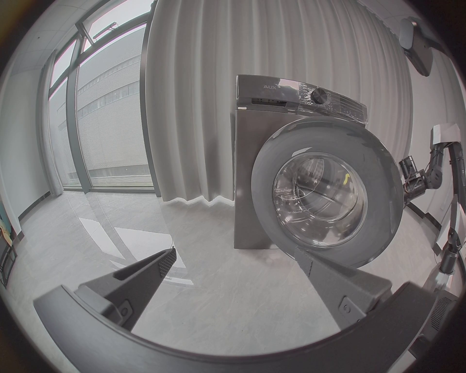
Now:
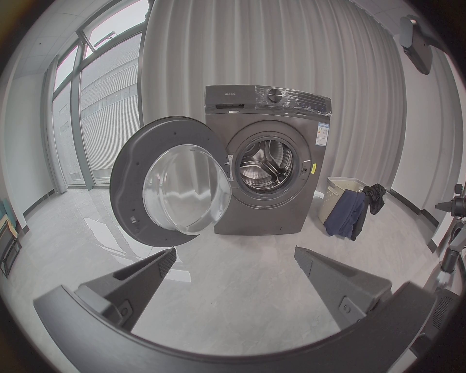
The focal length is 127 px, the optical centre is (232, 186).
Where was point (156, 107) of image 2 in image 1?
[162, 105]
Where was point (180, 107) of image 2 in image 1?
[190, 105]
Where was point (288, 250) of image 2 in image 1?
hidden
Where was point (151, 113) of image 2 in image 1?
[155, 110]
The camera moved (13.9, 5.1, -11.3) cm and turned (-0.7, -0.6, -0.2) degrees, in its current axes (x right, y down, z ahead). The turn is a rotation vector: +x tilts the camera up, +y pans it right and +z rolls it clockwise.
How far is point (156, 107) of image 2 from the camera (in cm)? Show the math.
In image 1: (162, 105)
Lens distortion: too large to triangulate
Depth ≈ 89.2 cm
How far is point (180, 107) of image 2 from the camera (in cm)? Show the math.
In image 1: (190, 105)
Lens distortion: too large to triangulate
Depth ≈ 93.5 cm
